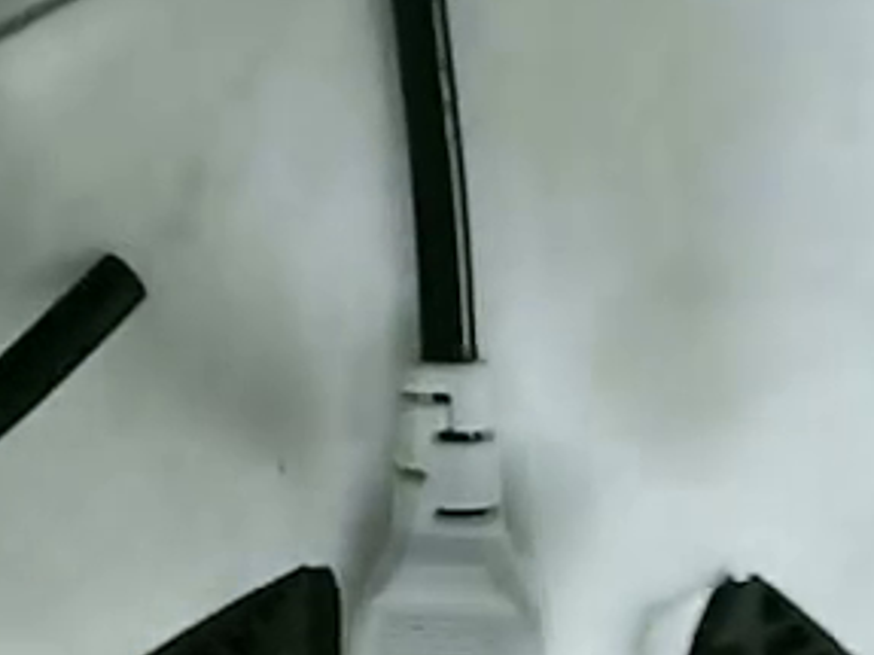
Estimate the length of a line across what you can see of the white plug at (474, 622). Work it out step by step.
Actual span ≈ 1.8 cm
Endpoints: (356, 611), (541, 629)
Apparent span = √((541 - 356)² + (629 - 611)²) = 186 px
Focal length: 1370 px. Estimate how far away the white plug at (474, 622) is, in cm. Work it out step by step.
Depth = focal length × actual span / apparent span = 1370 × 1.8 / 186 = 13.3 cm
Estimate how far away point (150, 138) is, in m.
0.122
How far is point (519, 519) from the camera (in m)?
0.138
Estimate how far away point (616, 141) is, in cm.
12.4
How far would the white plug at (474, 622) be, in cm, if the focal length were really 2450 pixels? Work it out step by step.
Depth = focal length × actual span / apparent span = 2450 × 1.8 / 186 = 23.7 cm
